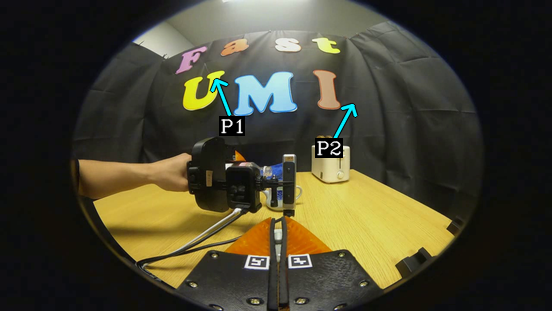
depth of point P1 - 0.680 m
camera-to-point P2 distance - 0.710 m
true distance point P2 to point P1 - 0.873 m
